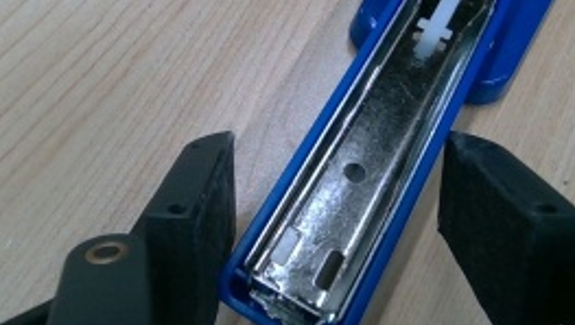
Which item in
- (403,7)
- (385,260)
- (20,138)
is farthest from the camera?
(20,138)

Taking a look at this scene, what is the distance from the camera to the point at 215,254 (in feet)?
0.269

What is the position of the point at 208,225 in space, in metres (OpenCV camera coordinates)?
(-0.013, 0.010, 0.078)

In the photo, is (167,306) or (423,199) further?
(423,199)

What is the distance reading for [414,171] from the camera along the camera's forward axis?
0.095 metres

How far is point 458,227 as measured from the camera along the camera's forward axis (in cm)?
9.2

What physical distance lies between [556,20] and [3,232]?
0.176m

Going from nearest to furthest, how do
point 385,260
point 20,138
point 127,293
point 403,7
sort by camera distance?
point 127,293 → point 385,260 → point 403,7 → point 20,138

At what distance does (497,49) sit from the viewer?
5.19 inches

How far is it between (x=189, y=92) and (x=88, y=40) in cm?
3.8

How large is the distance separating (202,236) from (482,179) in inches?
1.88

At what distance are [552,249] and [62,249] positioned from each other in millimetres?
111

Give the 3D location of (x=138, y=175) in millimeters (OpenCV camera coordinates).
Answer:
(-41, 3, 130)

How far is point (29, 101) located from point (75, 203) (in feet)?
0.121

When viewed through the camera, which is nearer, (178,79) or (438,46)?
(438,46)

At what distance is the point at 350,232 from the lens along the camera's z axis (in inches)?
3.50

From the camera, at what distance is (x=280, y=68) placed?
143 mm

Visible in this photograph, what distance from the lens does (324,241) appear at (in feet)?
0.289

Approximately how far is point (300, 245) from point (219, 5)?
96mm

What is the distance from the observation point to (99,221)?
12.6 centimetres

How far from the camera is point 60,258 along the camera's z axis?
12.2cm

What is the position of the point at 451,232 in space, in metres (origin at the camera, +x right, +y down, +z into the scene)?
(0.033, 0.014, 0.095)

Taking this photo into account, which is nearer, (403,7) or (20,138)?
(403,7)
